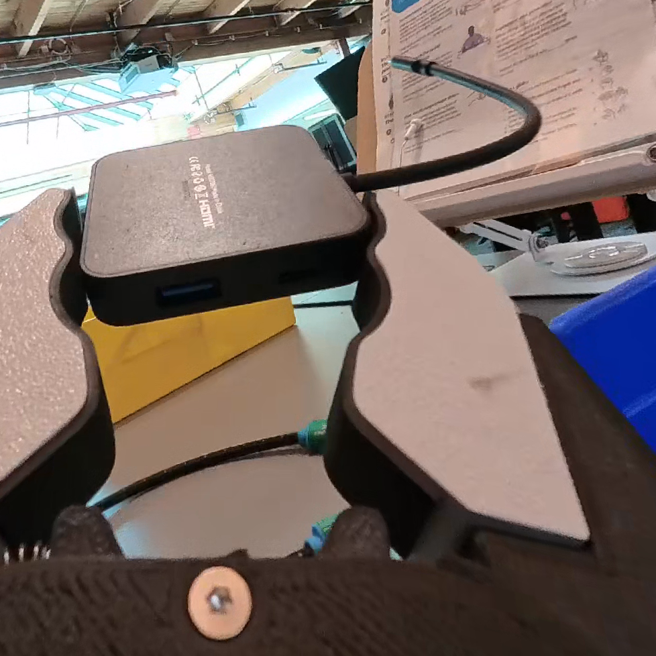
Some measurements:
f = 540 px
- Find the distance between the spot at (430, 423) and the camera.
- 7.9 cm
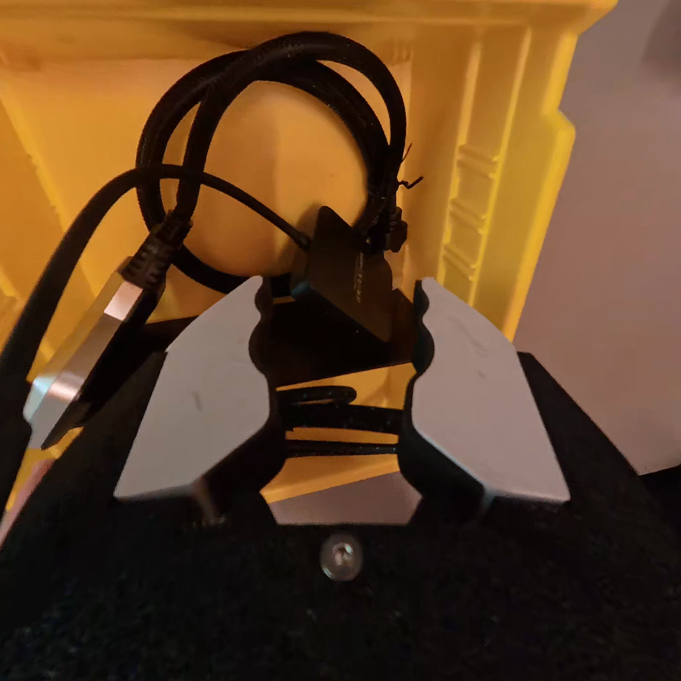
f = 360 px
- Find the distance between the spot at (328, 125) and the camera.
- 17.6 cm
